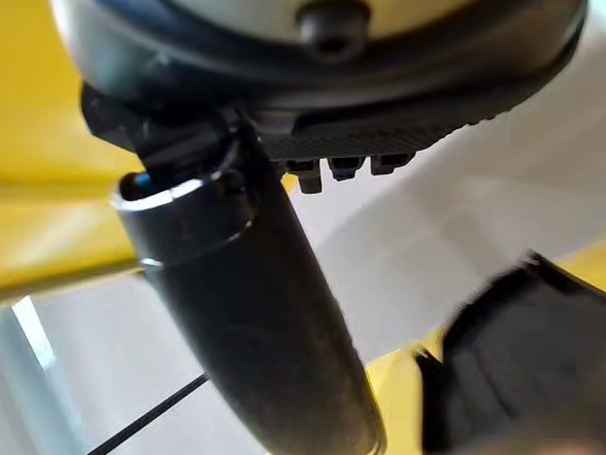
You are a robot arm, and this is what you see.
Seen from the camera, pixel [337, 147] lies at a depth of 7.0cm.
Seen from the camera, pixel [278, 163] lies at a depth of 10.0cm.
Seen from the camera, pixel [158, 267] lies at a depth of 5.6cm.
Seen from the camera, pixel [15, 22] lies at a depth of 15.5cm.
